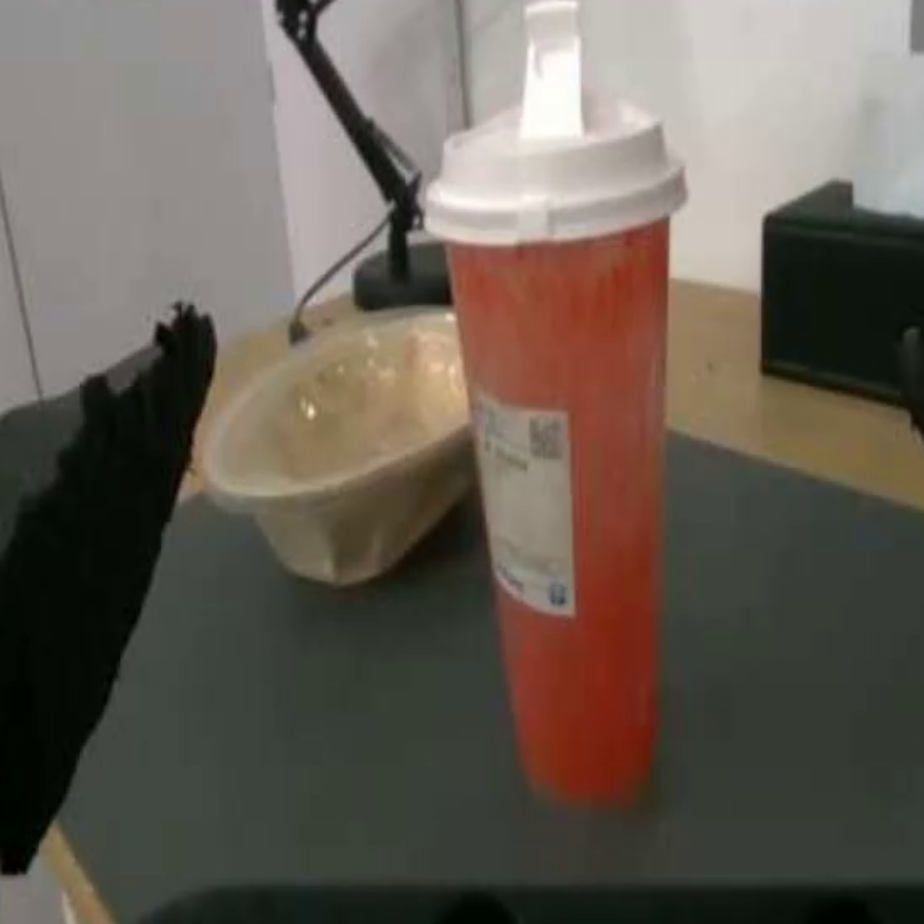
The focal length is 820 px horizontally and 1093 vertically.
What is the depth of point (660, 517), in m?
0.299
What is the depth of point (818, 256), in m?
0.586
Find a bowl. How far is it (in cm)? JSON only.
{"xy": [343, 445], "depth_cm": 51.7}
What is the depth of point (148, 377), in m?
0.103
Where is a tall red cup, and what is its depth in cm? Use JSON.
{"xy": [551, 224], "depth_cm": 24.6}
